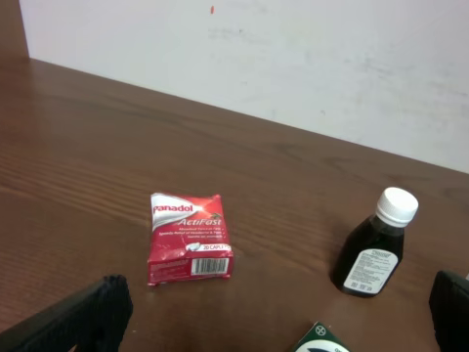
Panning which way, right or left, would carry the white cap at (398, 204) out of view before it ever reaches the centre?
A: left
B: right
A
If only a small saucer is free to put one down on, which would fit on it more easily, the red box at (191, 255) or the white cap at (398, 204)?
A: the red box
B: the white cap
B
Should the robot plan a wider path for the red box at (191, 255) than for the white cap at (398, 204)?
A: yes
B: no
A
